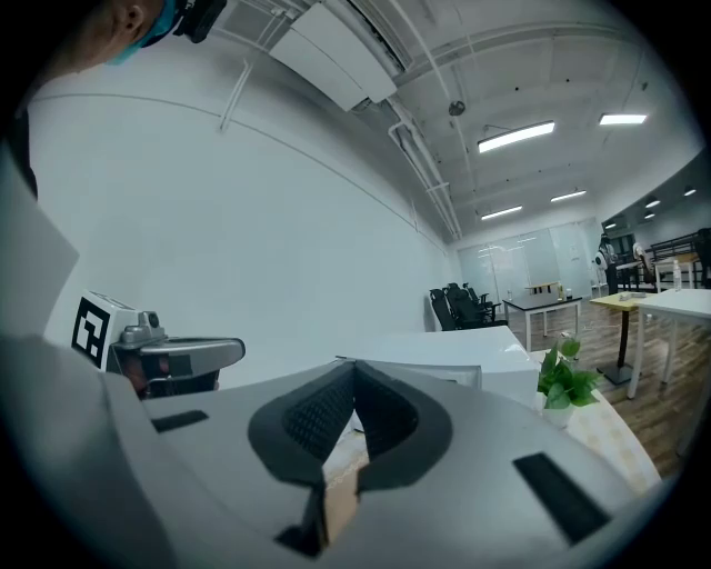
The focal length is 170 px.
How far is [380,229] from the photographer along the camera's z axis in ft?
5.125

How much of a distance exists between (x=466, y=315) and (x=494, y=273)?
293.2 cm

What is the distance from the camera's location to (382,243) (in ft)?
5.066

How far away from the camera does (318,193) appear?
100.3 centimetres

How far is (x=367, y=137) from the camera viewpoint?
182.4 cm

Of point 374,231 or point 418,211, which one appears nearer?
point 374,231

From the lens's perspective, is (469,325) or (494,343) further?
(469,325)

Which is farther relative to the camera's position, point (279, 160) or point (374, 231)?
point (374, 231)

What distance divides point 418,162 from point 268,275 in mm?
2215

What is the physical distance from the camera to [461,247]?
15.627 ft

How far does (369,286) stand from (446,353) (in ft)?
3.115

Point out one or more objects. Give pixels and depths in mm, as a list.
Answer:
- microwave (444, 353): 328 mm

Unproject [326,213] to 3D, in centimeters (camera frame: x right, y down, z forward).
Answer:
(-18.2, -43.8, 103.0)

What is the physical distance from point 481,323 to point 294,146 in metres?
3.017

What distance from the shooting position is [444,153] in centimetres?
251.5

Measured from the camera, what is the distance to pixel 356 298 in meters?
1.121

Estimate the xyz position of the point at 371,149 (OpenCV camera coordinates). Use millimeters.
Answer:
(222, -1702, 1823)

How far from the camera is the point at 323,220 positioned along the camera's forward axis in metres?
1.006
